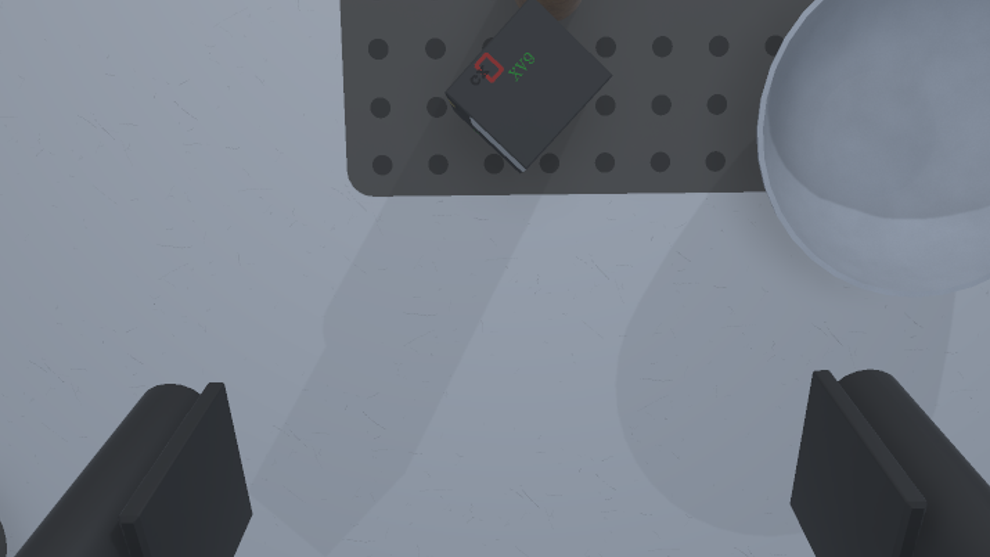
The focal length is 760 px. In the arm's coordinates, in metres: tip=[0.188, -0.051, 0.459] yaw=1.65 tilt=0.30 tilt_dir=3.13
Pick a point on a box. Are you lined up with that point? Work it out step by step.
Box: at (526, 85)
Spot straight below the gripper: (498, 247)
Gap right in the image ≈ 0.016 m
Gap up in the image ≈ 0.085 m
Image right, in the arm's axes = (cos(yaw), sin(yaw)) = (cos(1.65), sin(1.65)) = (-0.079, 0.997)
Image up, in the arm's axes = (-sin(yaw), cos(yaw)) = (-0.997, -0.079)
Move = gap right × image right + gap up × image up = 0.016 × (-0.079, 0.997) + 0.085 × (-0.997, -0.079) = (-0.086, 0.009) m
New position = tip + move = (0.188, -0.051) + (-0.086, 0.009) = (0.102, -0.042) m
Distance to move = √((-0.086)² + 0.009²) = 0.086 m
Lined up (within 0.02 m)? 0.086 ≥ 0.02, so no
